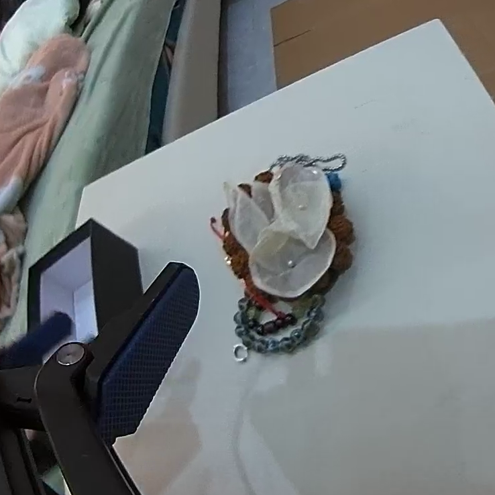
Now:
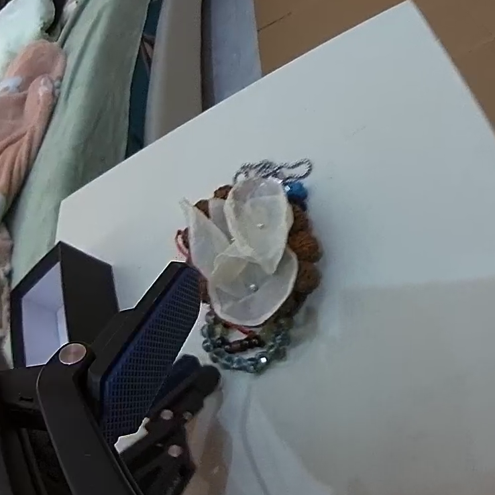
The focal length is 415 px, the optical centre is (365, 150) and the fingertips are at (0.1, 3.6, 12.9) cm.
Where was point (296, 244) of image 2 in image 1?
[334, 225]
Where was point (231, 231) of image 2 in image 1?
[275, 209]
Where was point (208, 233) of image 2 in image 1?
[251, 211]
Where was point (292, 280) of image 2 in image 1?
[330, 256]
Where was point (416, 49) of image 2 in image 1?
[444, 62]
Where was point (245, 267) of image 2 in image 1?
[284, 245]
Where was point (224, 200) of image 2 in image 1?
[268, 183]
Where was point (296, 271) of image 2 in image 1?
[334, 249]
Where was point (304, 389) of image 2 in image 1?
[329, 370]
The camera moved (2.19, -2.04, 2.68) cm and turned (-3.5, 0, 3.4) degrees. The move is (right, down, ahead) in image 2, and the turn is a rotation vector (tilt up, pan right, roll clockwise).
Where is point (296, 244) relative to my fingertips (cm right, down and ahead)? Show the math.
Match in image 1: (334, 225)
Lens distortion: small
Without the rotation = (334, 225) rotated by (3.5, 0, -3.4) degrees = (338, 201)
Disparity in y = 201 - 244 = -43 px
Pixels from centre = 201 - 150 = 51 px
Depth = (focal length × move down - pixels from centre × move ahead) / disparity = (415 × (-2.04) - 51 × 2.68) / (-43) = (-846.6 - 136.68) / (-43) = -983.28 / (-43) = 22.9 cm
Right of the camera = (x - centre x) × depth / focal length = (296 - 365) × 22.9 / 415 = -3.8 cm
Down from the camera = (y - centre y) × depth / focal length = (244 - 150) × 22.9 / 415 = 5.2 cm
From the fingertips = (right, down, depth) - fingertips = (-3.8, 5.2, 22.9) - (0.1, 3.6, 12.9) = (-3.9, 1.6, 10.0) cm
Is that point where the fingertips would close? no
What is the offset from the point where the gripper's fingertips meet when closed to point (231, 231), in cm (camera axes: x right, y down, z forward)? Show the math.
Match in image 1: (275, 209)
Lens distortion: too large to triangulate
Depth ≈ 22.0 cm
Right of the camera ≈ -7.5 cm
Down from the camera ≈ 4.5 cm
From the fingertips = (right, down, depth) - fingertips = (-7.5, 4.5, 22.0) - (0.1, 3.6, 12.9) = (-7.6, 0.9, 9.1) cm
Is that point where the fingertips would close? no
